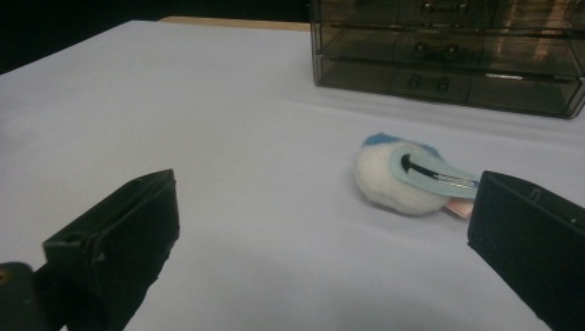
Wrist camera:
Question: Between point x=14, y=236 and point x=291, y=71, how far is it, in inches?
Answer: 12.1

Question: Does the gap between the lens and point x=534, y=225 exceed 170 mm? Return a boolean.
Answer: False

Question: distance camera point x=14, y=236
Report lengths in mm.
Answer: 221

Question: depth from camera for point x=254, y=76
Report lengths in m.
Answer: 0.374

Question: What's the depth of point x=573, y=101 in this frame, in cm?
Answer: 24.1

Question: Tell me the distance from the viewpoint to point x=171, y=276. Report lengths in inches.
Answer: 7.2

